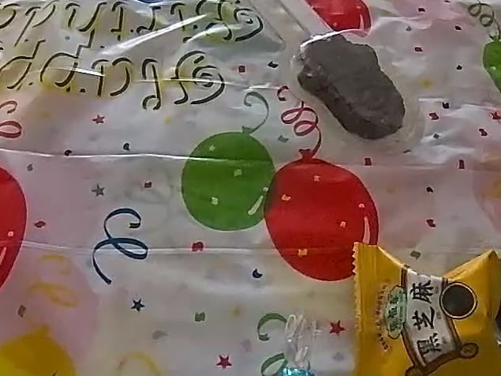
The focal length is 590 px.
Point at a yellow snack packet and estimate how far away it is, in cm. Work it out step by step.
Position in the image: (424, 330)
Opposite edges: (357, 325), (494, 325)
Span in pixels = 494 - 357 = 137 px
True span: about 4.3 cm
Distance = focal length * true span / span in pixels = 590 * 4.3 / 137 = 18.5 cm
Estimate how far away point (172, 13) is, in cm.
25.2
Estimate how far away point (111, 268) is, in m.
0.19
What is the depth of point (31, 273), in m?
0.18
